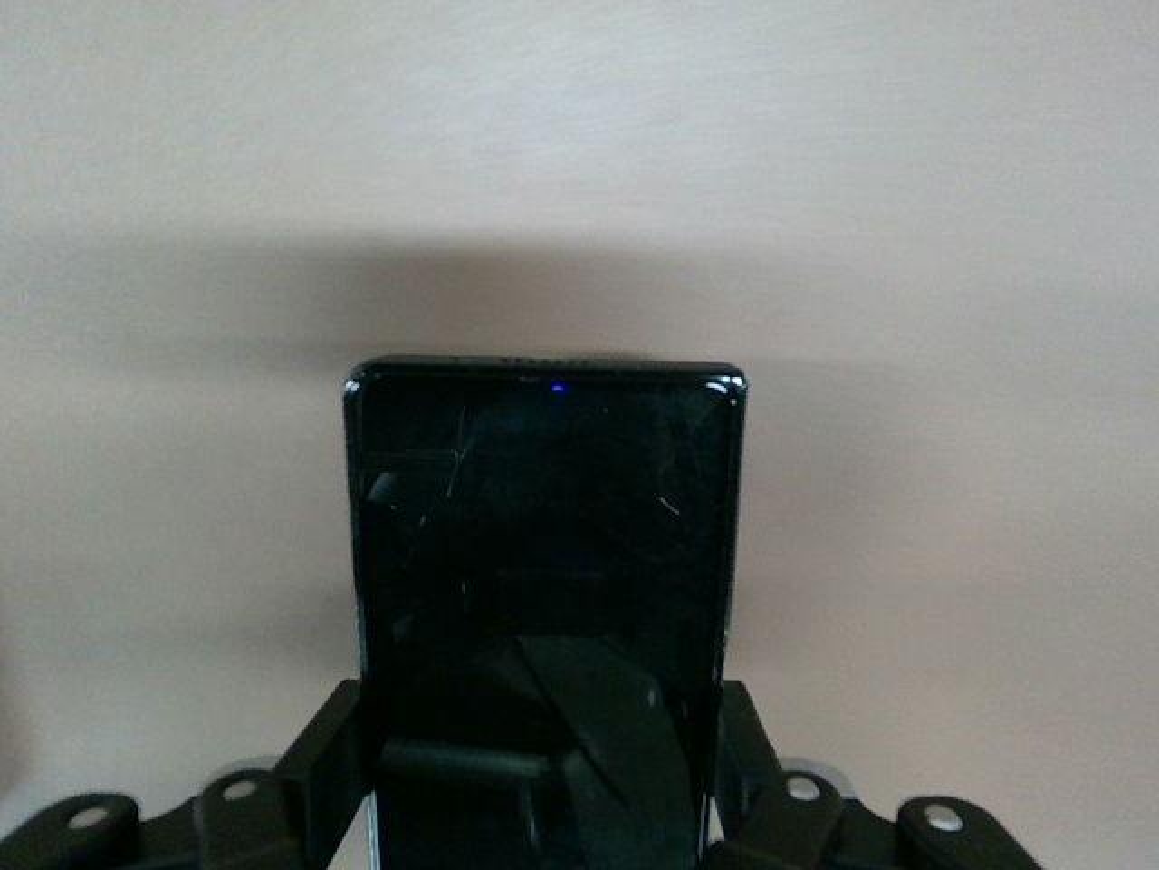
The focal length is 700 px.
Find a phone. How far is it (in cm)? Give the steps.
Position in the image: (545, 506)
Edges: (359, 613), (727, 613)
Size in the image = 727 - 359 = 368 px
Real size ≈ 6.9 cm
Distance from the camera = focal length · real size / size in the image = 700 · 6.9 / 368 = 13.1 cm
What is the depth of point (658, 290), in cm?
16.1
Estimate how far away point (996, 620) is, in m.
0.197
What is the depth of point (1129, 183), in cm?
15.9
